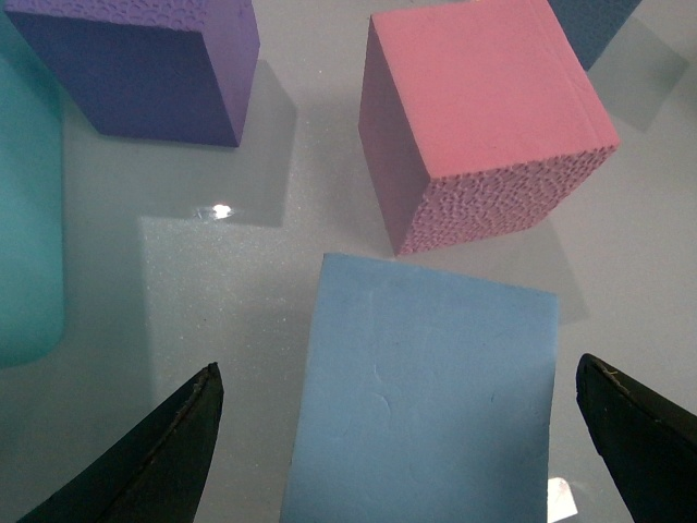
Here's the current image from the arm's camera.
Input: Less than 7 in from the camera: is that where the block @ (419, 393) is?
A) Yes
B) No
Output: A)
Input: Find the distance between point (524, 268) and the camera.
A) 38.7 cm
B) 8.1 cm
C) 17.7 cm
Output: C)
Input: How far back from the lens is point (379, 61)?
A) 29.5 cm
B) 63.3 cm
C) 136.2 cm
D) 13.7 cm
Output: D)
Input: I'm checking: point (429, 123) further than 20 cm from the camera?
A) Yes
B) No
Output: B)
